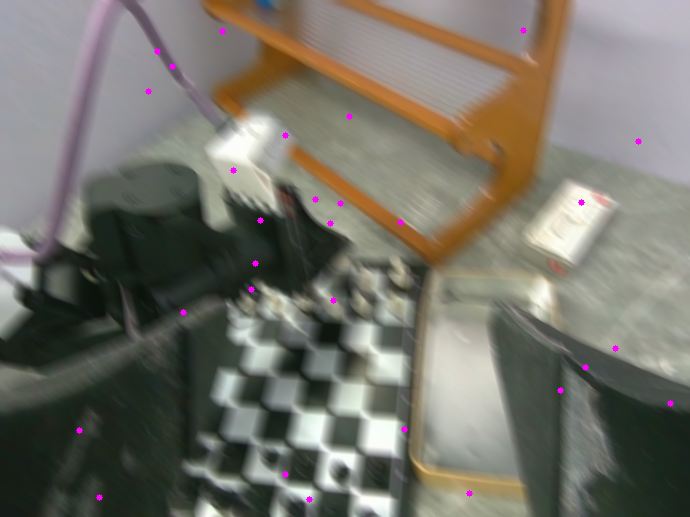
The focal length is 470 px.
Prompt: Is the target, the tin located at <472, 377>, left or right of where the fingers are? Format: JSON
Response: {"value": "right"}

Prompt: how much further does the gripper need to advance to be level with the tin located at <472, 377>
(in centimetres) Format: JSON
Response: {"value_cm": 11.6}

